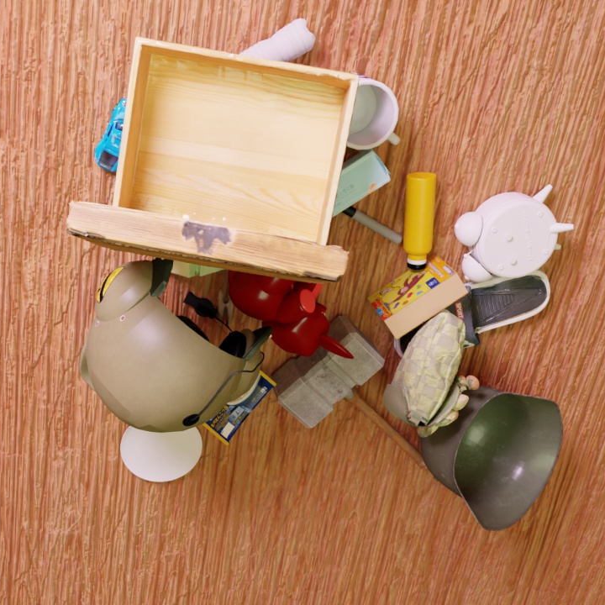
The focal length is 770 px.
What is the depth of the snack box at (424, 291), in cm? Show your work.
Edges: (381, 318), (454, 271)
Actual size ≈ 13.3 cm
Apparent size = √((454 - 381)² + (318 - 271)²) = 87 px
Depth = focal length × actual size / apparent size = 770 × 13.3 / 87 = 117.7 cm
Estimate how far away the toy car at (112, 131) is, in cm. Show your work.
Edges: (121, 98), (110, 172)
Actual size ≈ 10.4 cm
Apparent size = √((121 - 110)² + (172 - 98)²) = 75 px
Depth = focal length × actual size / apparent size = 770 × 10.4 / 75 = 106.8 cm
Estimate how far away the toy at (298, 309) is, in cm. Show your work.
Edges: (229, 273), (353, 357)
Actual size ≈ 22.0 cm
Apparent size = √((353 - 229)² + (357 - 273)²) = 150 px
Depth = focal length × actual size / apparent size = 770 × 22.0 / 150 = 112.9 cm
